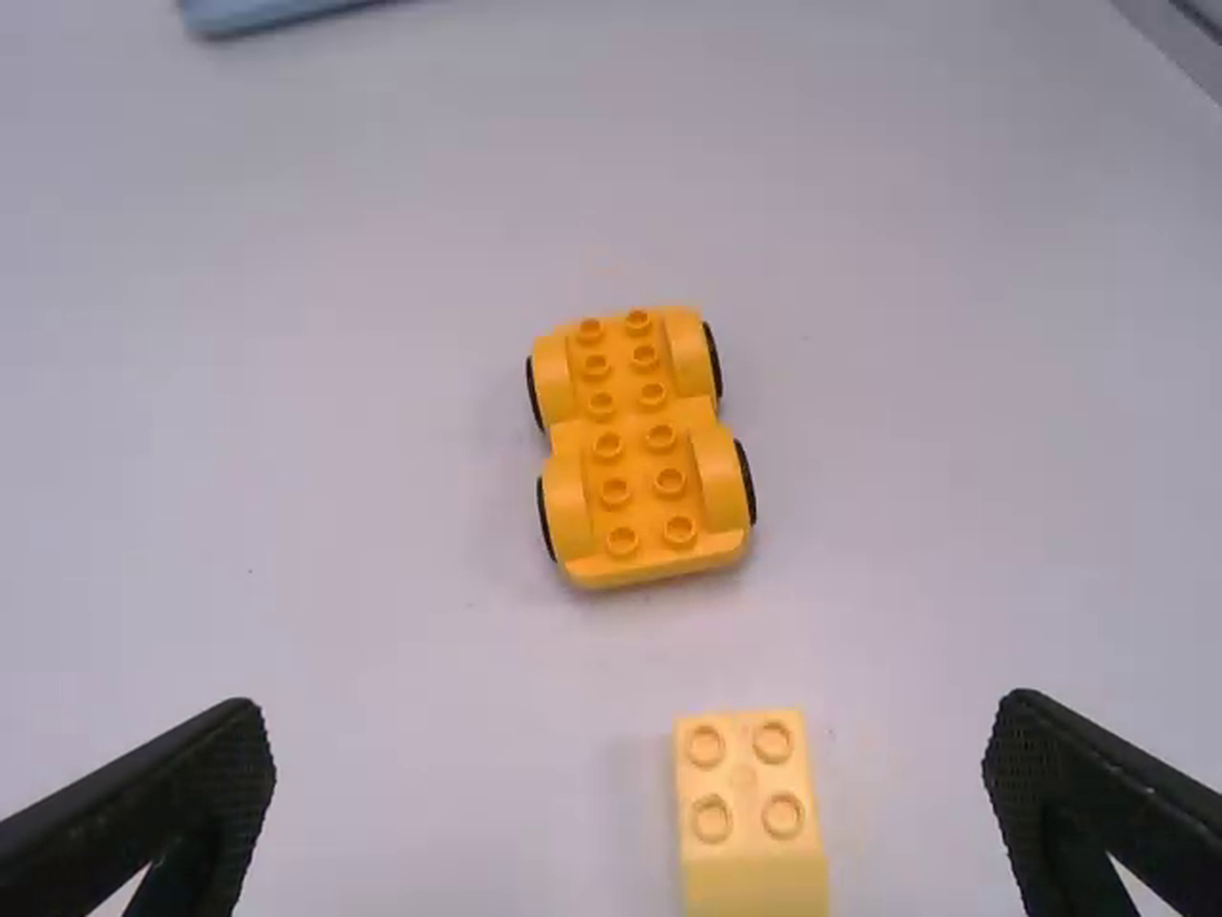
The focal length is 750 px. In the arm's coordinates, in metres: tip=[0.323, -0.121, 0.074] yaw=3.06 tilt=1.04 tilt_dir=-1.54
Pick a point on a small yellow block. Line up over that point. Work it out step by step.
Small yellow block: at (753, 820)
Spot straight below the gripper: (708, 829)
Gap right in the picture ≈ 0.010 m
Gap up in the picture ≈ 0.002 m
Picture right, in the arm's axes = (cos(yaw), sin(yaw)) = (cos(3.06), sin(3.06)) = (-0.997, 0.082)
Picture up, in the arm's axes = (-sin(yaw), cos(yaw)) = (-0.082, -0.997)
Move = gap right · picture right + gap up · picture up = 0.010 · (-0.997, 0.082) + 0.002 · (-0.082, -0.997) = (-0.010, -0.001) m
Target = tip + move = (0.323, -0.121) + (-0.010, -0.001) = (0.313, -0.122) m
Length of the move = √((-0.010)² + (-0.001)²) = 0.010 m
Lined up already (within 0.02 m)? 0.010 < 0.02, so yes
